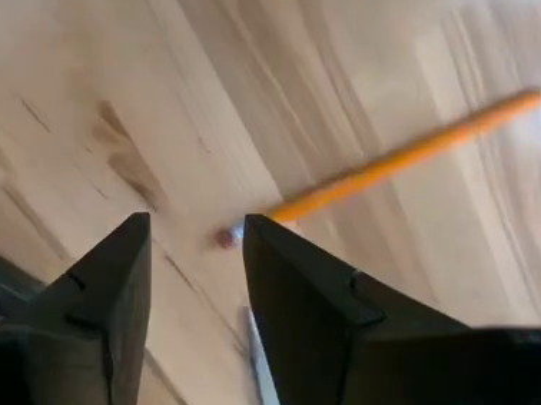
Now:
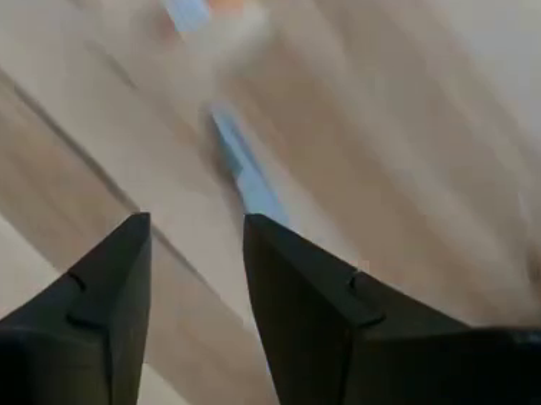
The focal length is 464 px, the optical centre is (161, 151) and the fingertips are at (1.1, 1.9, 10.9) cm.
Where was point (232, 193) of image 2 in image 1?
[251, 381]
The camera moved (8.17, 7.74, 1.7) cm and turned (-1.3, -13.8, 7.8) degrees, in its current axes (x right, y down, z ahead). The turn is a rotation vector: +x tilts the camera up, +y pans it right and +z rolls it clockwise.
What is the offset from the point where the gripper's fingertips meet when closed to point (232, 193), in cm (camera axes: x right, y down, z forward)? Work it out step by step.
In image 1: (251, 381)
Lens distortion: small
Without the rotation = (251, 381) rotated by (1.3, 13.8, -7.8) degrees = (407, 364)
Shift in x = 407 - 232 = 175 px
Pixels from centre = 407 - 161 = 246 px
Depth = (focal length * move right - pixels from centre * move ahead) / shift = (464 * 8.17 - 246 * 1.7) / 175 = (3790.88 - 418.2) / 175 = 3372.68 / 175 = 19.3 cm
Right of the camera = (x - centre x) * depth / focal length = (232 - 161) * 19.3 / 464 = 3.0 cm
Down from the camera = (y - centre y) * depth / focal length = (193 - 151) * 19.3 / 464 = 1.7 cm
Offset = (right, down, depth) - fingertips = (3.0, 1.7, 19.3) - (1.1, 1.9, 10.9) = (1.9, -0.2, 8.4) cm
Would closing now pinch that exact spot? no
